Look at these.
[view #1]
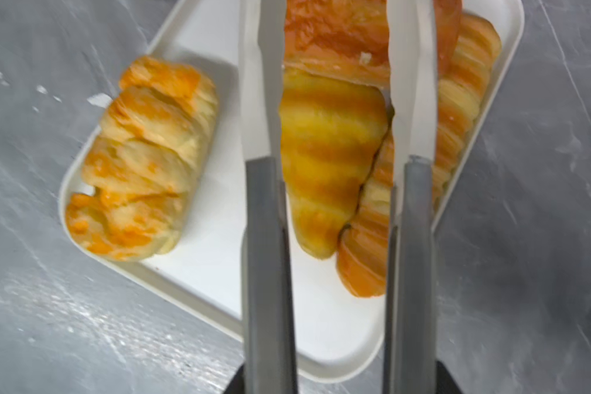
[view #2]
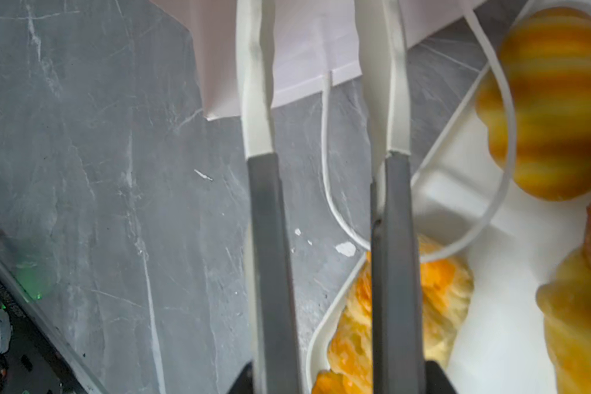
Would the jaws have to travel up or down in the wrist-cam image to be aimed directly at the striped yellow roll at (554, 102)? up
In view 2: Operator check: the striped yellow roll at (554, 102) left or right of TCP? right
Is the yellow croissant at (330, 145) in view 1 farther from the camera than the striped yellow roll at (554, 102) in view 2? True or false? true
